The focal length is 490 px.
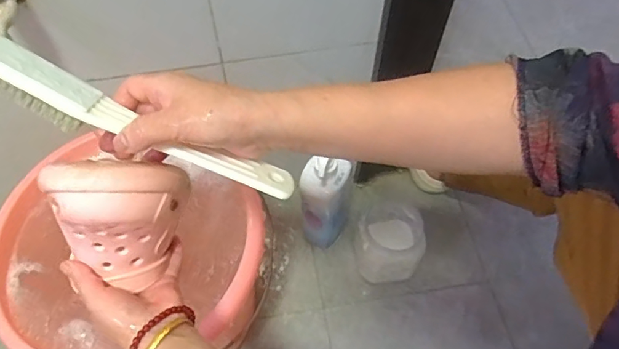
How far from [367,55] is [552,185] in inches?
15.60

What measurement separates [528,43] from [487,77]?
1.086 metres

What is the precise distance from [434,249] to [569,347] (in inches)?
10.42

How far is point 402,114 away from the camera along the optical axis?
32.5cm

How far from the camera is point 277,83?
0.716 metres

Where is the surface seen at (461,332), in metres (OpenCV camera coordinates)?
(0.263, 0.276, 0.871)

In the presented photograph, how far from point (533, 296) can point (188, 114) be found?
79.0 centimetres

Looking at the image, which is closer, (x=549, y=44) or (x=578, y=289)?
(x=578, y=289)

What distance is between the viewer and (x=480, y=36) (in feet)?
4.131

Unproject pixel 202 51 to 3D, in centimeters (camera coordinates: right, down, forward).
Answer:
(-14.3, -16.3, 63.5)

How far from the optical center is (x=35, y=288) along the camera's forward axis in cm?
58.0

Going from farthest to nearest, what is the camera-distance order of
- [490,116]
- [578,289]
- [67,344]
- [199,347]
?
[578,289]
[67,344]
[199,347]
[490,116]

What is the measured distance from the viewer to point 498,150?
33.0 cm

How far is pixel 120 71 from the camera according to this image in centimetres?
63.0

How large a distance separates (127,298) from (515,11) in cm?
123.4

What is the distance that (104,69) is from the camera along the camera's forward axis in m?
0.623

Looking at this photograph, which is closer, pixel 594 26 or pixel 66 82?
pixel 66 82

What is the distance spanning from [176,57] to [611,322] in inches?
23.05

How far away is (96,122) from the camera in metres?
0.326

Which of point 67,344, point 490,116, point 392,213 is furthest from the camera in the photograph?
point 392,213

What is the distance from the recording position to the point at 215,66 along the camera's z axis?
0.660 m

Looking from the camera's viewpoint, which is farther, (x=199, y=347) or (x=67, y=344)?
(x=67, y=344)

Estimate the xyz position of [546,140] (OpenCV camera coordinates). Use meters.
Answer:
(0.149, -0.022, 0.316)
